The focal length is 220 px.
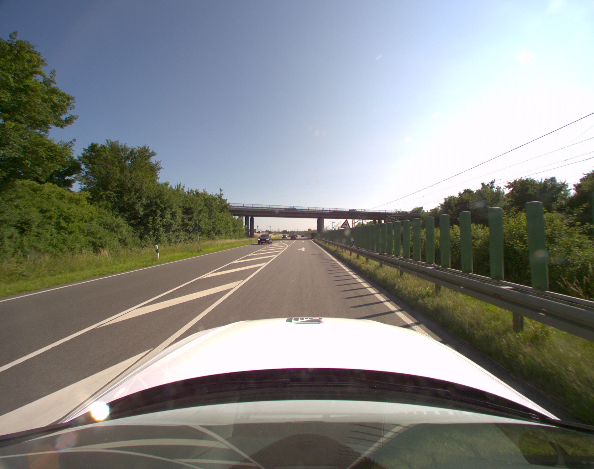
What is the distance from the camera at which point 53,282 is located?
7.72m

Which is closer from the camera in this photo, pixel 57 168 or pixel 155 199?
pixel 57 168

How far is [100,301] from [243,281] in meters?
3.52

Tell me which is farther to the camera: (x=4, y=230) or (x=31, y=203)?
(x=31, y=203)

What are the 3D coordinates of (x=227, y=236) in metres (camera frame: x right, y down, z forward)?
(-13.07, 0.57, 39.50)

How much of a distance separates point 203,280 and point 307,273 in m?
3.67

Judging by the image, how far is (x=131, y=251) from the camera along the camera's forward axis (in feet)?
51.5

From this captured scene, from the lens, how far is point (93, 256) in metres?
12.4

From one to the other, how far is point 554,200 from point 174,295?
4618 cm

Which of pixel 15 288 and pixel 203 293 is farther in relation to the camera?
pixel 15 288

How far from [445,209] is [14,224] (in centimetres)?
6756

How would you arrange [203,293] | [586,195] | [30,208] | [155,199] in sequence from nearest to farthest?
1. [586,195]
2. [203,293]
3. [30,208]
4. [155,199]

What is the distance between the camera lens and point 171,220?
20242 millimetres

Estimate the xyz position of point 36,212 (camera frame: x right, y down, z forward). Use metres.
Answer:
(-12.81, -0.97, 10.75)

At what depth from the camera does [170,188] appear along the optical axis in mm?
24045

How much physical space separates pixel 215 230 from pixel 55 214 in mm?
23083

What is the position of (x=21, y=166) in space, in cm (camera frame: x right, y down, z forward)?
(-1148, -269, 911)

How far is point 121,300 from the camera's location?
5223 mm

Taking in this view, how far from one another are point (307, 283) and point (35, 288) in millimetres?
8205

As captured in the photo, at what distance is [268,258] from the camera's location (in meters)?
14.1

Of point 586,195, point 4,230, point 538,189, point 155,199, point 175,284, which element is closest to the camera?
point 586,195

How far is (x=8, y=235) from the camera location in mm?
9402

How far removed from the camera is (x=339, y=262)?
11.7 meters
